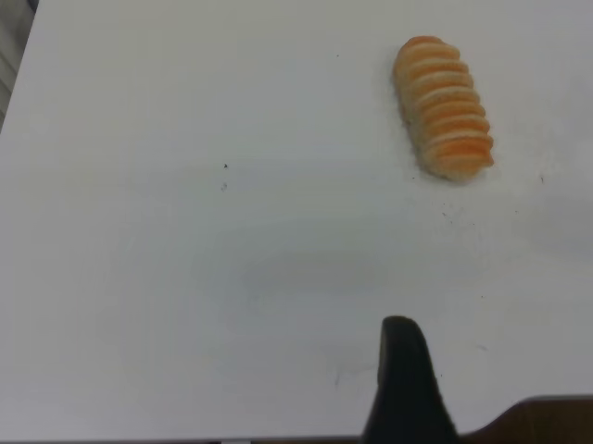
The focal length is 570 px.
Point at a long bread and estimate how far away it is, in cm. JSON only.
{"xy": [444, 108], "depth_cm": 47.4}
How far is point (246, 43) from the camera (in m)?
0.569
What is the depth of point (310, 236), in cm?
46.9
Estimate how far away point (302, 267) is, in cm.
45.7
